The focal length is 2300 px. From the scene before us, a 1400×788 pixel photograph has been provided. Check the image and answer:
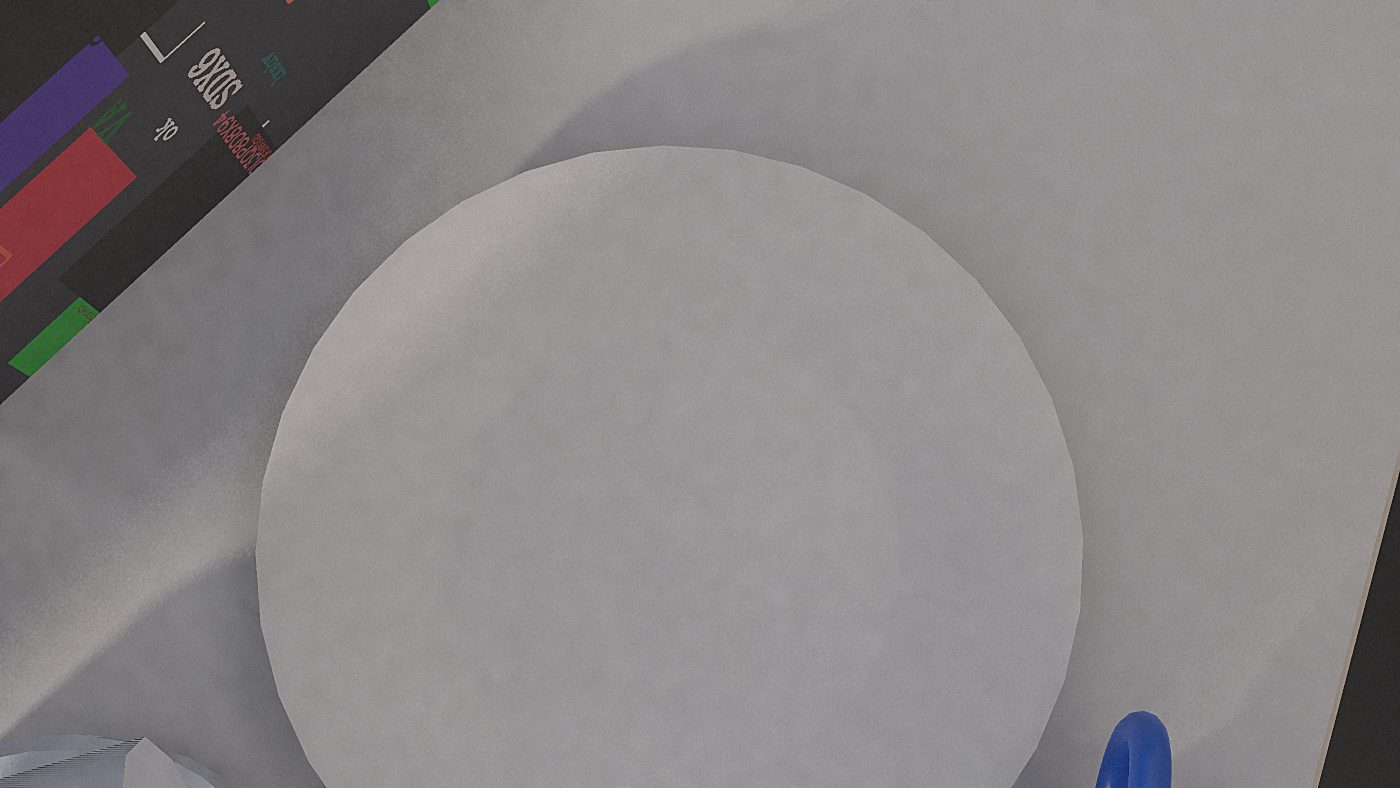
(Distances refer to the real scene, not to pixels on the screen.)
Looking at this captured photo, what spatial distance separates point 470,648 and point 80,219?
150 mm

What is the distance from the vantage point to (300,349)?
2.058 ft

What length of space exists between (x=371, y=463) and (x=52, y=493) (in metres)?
0.089

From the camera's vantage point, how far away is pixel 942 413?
612 millimetres

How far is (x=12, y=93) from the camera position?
490 mm

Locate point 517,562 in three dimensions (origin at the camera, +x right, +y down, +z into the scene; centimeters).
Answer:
(-4.9, 4.5, 61.3)

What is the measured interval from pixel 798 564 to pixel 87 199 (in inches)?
8.09

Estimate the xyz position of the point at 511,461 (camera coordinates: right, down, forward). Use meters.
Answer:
(-0.051, 0.018, 0.618)

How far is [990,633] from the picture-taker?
0.599m

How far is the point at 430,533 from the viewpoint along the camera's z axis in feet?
2.012

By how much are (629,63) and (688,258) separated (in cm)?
6.2

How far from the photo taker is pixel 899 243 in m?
0.612

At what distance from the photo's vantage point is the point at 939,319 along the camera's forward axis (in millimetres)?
611

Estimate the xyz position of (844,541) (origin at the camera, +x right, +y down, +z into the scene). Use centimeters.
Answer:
(3.9, 3.9, 61.4)

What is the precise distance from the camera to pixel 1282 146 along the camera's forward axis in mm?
636

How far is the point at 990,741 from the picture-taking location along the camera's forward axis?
591 mm

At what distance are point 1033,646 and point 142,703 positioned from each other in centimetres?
23.6

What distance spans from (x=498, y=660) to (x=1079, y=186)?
205mm
